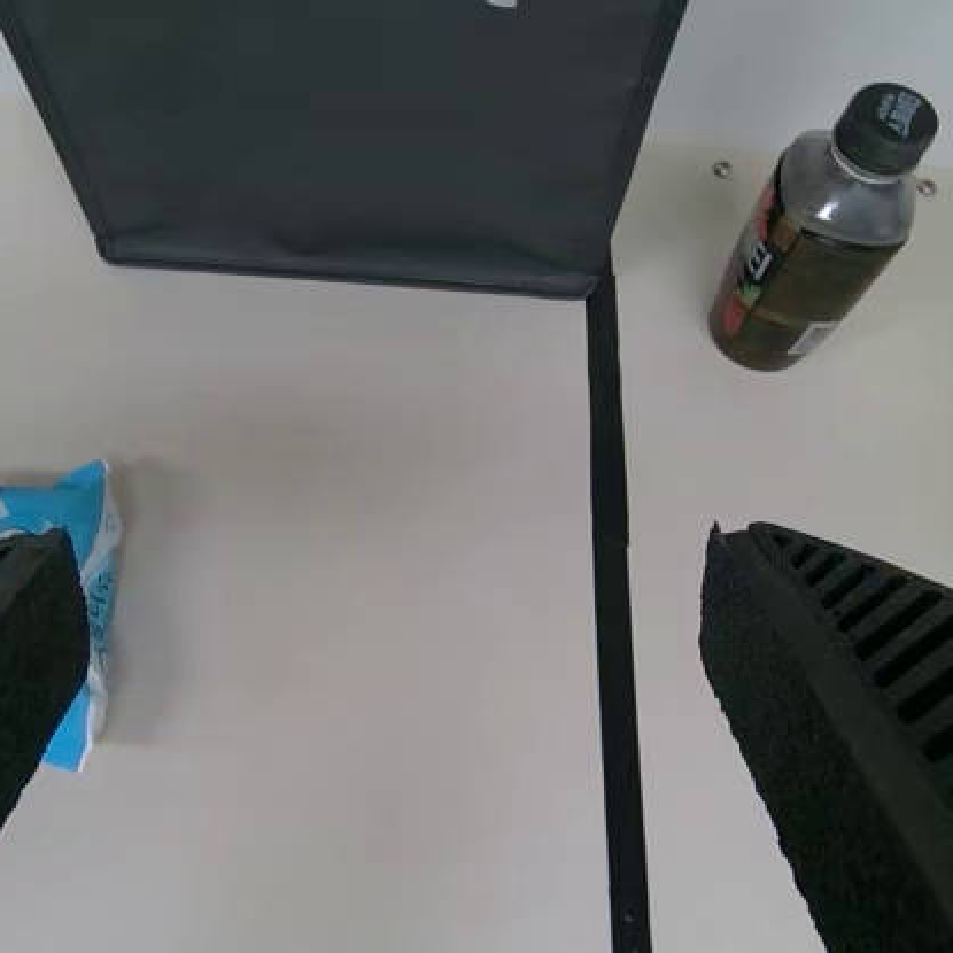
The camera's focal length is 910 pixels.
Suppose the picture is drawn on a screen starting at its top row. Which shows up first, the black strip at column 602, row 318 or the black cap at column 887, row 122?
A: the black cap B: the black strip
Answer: A: the black cap
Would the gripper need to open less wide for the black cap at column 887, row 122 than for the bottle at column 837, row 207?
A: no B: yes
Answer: B: yes
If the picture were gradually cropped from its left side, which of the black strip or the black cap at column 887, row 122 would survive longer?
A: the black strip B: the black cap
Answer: B: the black cap
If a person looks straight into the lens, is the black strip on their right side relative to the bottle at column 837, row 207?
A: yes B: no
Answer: A: yes
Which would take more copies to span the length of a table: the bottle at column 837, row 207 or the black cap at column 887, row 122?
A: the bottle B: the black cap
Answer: B: the black cap
